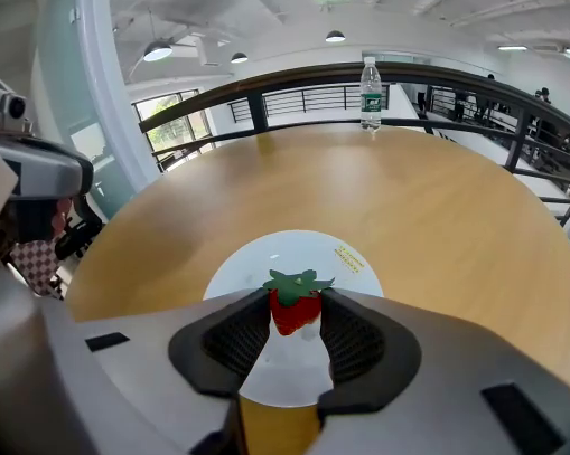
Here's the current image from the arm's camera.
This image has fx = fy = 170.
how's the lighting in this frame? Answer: Bright and indoor
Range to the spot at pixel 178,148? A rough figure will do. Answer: Approx. 3 feet.
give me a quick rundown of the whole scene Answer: A gripper is over a round wooden table, with a red strawberry with green leaves between its fingers and a white plate beneath. A clear plastic bottle with a green label stands near the far edge of the table. Behind it are dark railings, hanging lamps and a white ceiling.
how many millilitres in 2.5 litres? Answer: There are 2500 millilitres in 2.5 litres.
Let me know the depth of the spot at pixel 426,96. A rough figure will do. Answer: Approx. 12 feet.
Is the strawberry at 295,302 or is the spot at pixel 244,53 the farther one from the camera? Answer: The spot at pixel 244,53.
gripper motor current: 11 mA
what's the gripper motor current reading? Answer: The gripper motor current is 11 mA.
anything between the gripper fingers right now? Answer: Yes, a red strawberry with green leaves is between them.
